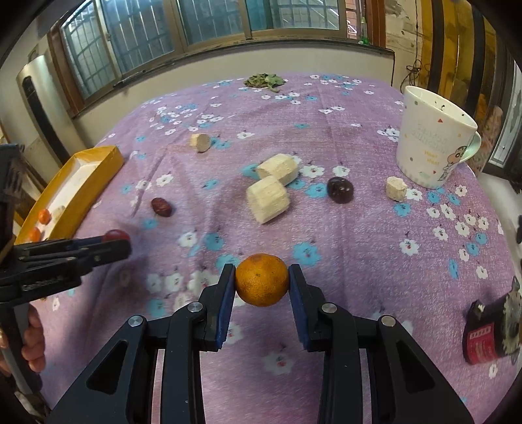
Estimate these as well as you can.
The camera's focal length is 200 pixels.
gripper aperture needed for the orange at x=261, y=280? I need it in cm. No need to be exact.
That'd be about 3 centimeters.

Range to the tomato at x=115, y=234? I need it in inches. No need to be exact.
6 inches.

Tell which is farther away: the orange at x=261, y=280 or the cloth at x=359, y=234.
The cloth, it's more distant.

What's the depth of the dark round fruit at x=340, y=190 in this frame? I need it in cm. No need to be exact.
Somewhere near 18 centimeters.

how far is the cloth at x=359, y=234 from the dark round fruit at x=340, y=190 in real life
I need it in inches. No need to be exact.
That's roughly 2 inches.

